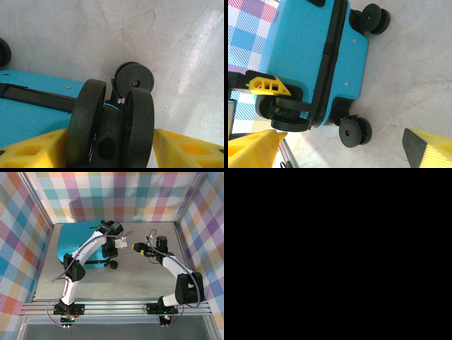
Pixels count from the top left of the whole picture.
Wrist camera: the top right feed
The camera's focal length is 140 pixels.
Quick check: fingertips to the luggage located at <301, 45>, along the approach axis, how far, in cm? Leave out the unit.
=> 18.6
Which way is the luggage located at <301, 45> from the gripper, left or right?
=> left
